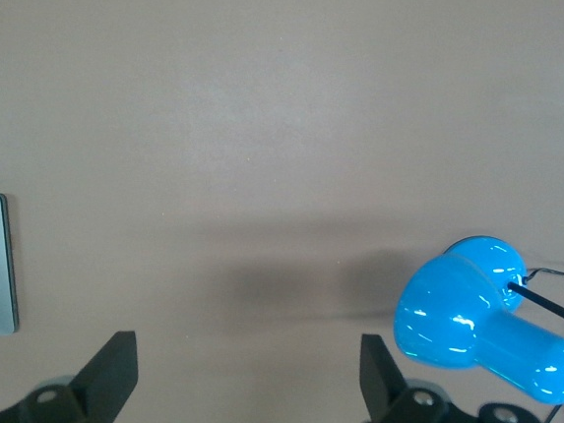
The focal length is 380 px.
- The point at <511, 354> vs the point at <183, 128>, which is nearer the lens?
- the point at <511, 354>
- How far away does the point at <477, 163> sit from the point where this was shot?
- 560mm
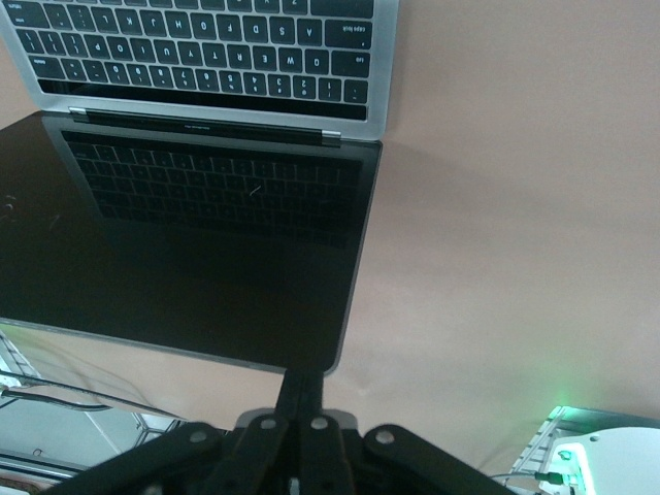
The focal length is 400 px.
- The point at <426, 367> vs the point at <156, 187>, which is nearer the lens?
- the point at <156, 187>
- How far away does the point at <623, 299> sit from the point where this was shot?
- 368mm
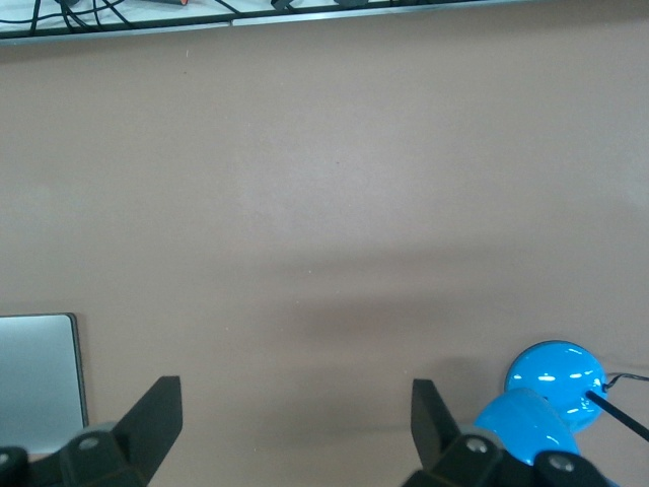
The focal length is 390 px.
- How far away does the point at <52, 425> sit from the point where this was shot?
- 587mm
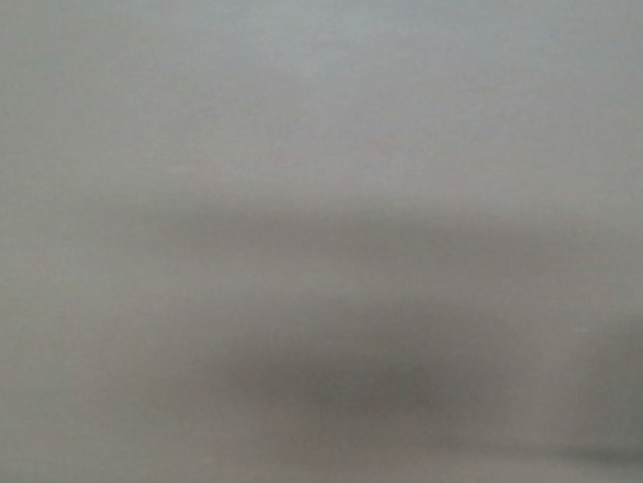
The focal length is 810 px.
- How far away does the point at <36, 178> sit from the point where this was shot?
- 495mm
